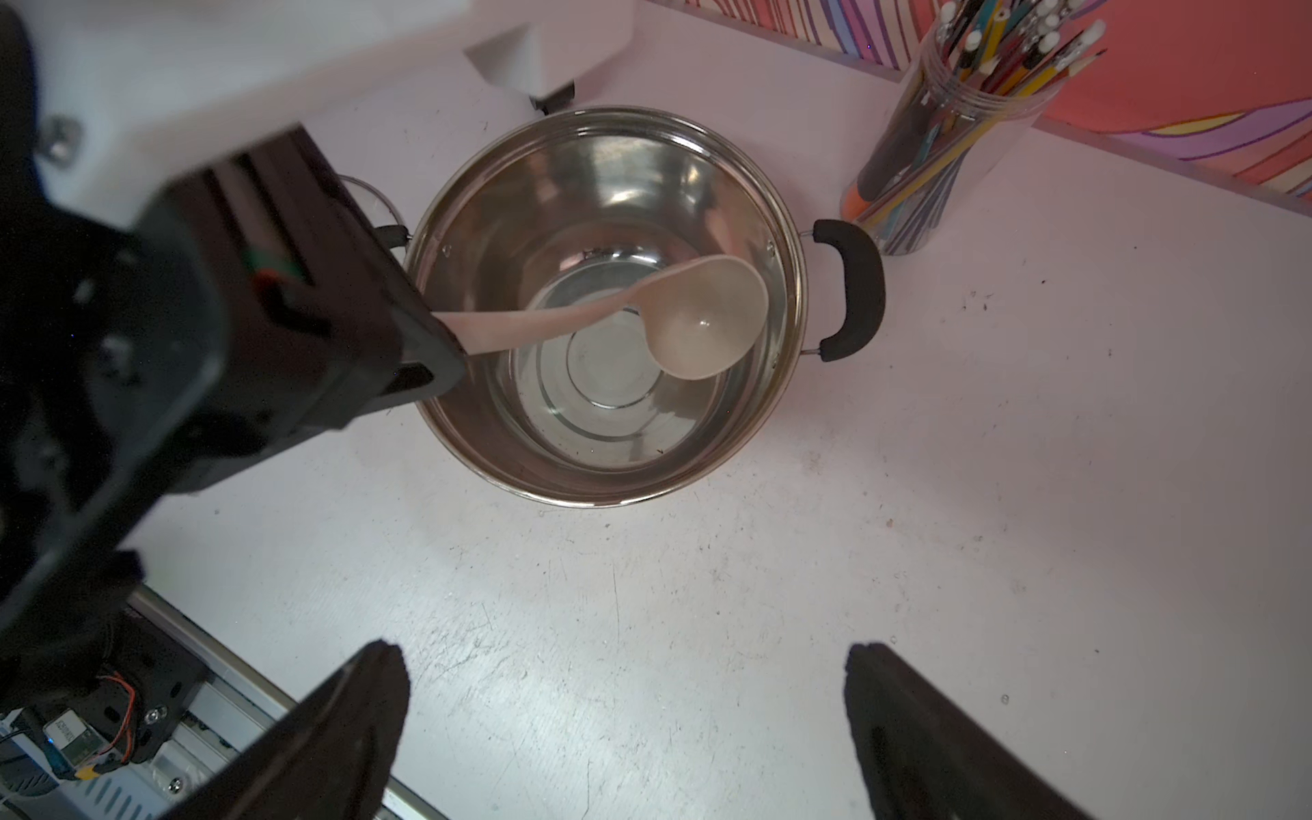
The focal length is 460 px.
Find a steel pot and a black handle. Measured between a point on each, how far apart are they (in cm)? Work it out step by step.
Steel pot: at (603, 195), depth ~ 38.0 cm
Black handle: at (863, 266), depth ~ 27.7 cm
Difference in the image plane ~ 18.4 cm
Depth difference = 38.0 - 27.7 = 10.3 cm
Total distance = sqrt(difference in the image plane**2 + depth difference**2) = sqrt(18.4**2 + 10.3**2) = 21.1 cm
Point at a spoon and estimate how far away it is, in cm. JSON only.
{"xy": [704, 300], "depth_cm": 33.1}
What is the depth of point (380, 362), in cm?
7.5
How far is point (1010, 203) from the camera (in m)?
0.42
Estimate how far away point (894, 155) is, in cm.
34.0
